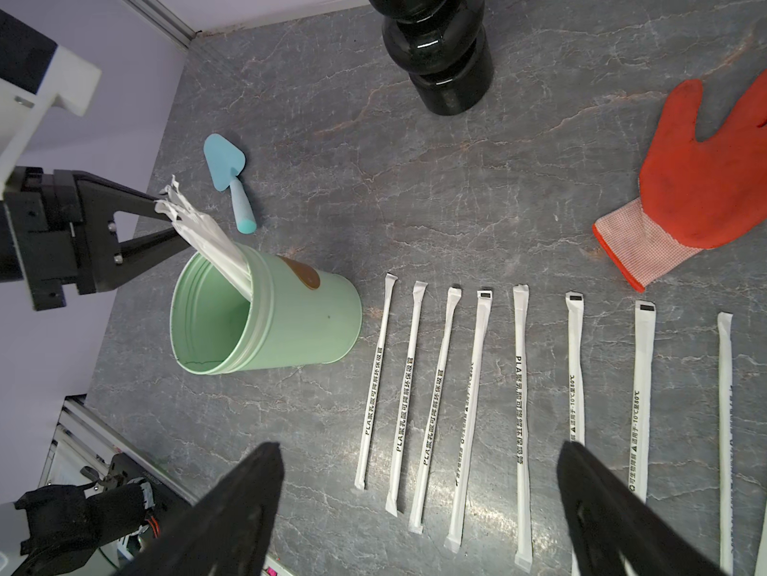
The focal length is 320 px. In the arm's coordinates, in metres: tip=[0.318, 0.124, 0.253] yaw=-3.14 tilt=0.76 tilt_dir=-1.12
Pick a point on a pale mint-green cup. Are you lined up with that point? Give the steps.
Pale mint-green cup: at (297, 325)
Where the gripper would land, going straight down: (511, 388)
Error right in the picture ≈ -0.176 m
Error up in the picture ≈ 0.052 m
Picture right, in the arm's axes = (cos(yaw), sin(yaw)) = (cos(-3.14), sin(-3.14)) = (-1.000, -0.002)
Picture up, in the arm's axes = (-sin(yaw), cos(yaw)) = (0.002, -1.000)
Move = error right × picture right + error up × picture up = -0.176 × (-1.000, -0.002) + 0.052 × (0.002, -1.000) = (0.176, -0.052) m
Target = tip + move = (0.318, 0.124) + (0.176, -0.052) = (0.494, 0.072) m
Distance to move = √(0.176² + (-0.052)²) = 0.184 m
Lined up (within 0.02 m)? 0.184 ≥ 0.02, so no
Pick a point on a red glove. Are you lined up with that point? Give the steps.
Red glove: at (713, 186)
Where the gripper would land, going straight down: (511, 388)
Error right in the picture ≈ 0.168 m
Error up in the picture ≈ 0.157 m
Picture right, in the arm's axes = (cos(yaw), sin(yaw)) = (cos(-3.14), sin(-3.14)) = (-1.000, -0.002)
Picture up, in the arm's axes = (-sin(yaw), cos(yaw)) = (0.002, -1.000)
Move = error right × picture right + error up × picture up = 0.168 × (-1.000, -0.002) + 0.157 × (0.002, -1.000) = (-0.168, -0.157) m
Target = tip + move = (0.318, 0.124) + (-0.168, -0.157) = (0.150, -0.033) m
Distance to move = √((-0.168)² + (-0.157)²) = 0.230 m
Lined up (within 0.02 m)? 0.230 ≥ 0.02, so no
